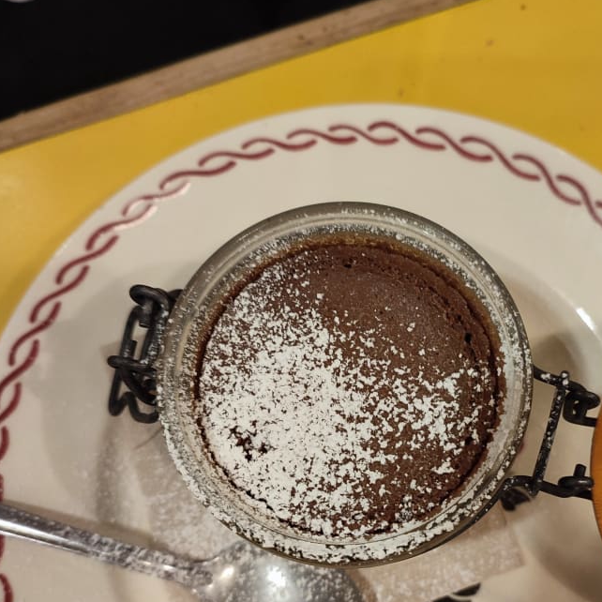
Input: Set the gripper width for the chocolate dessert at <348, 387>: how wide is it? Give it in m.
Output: Around 0.080m, I'd say.
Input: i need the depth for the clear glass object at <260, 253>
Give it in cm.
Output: 27.0cm from the camera.
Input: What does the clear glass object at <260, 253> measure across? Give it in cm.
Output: Probably around 9.4cm.
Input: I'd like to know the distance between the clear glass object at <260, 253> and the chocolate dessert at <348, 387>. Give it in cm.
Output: About 4.6cm, straight-line.
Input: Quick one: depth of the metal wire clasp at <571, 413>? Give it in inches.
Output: The depth is 9.6in.
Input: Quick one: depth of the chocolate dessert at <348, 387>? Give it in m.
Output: Somewhere near 0.258m.
